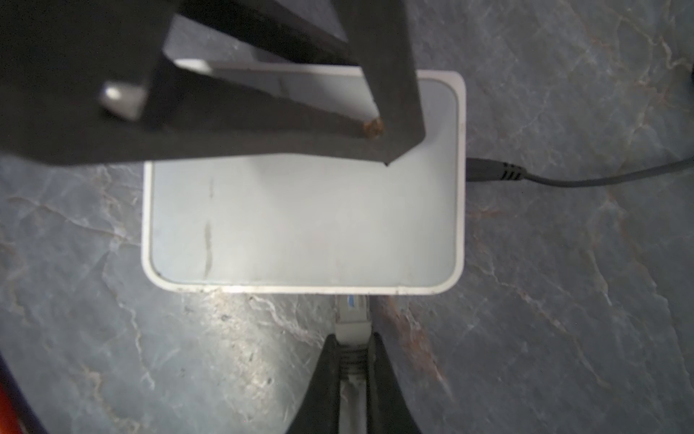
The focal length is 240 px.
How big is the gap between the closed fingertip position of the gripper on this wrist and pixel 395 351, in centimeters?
2.1

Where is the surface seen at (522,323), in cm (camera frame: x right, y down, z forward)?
(7.3, 4.6, 10.4)

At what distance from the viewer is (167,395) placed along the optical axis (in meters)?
0.097

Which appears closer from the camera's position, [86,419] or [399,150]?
[399,150]

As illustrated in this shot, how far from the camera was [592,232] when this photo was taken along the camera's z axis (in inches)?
4.16

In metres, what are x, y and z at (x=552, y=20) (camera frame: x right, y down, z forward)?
(0.088, -0.078, 0.107)

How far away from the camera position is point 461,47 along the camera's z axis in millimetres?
105

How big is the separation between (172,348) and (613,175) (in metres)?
0.198

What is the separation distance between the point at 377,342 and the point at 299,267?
0.037 meters

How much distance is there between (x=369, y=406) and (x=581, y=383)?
0.106 metres

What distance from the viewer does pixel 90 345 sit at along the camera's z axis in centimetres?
9.7

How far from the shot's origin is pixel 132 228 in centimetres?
9.8

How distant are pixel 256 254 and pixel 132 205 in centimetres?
6.2

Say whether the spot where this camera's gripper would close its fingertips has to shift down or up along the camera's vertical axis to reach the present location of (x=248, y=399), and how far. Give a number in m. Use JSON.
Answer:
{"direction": "down", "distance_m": 0.022}

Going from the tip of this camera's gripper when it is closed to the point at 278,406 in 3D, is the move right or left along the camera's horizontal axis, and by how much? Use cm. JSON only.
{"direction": "left", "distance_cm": 2.8}

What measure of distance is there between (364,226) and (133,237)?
0.094 metres

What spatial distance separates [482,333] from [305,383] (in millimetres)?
76

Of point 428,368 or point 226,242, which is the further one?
point 428,368

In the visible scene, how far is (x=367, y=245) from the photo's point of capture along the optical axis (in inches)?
3.20

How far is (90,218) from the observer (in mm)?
98

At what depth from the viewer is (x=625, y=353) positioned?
10.5cm

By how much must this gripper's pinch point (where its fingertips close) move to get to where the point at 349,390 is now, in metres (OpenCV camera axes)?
(0.000, 0.017, 0.002)

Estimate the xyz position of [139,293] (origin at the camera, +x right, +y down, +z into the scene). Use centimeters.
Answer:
(-8.5, 3.2, 9.8)

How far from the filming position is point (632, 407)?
0.345 ft
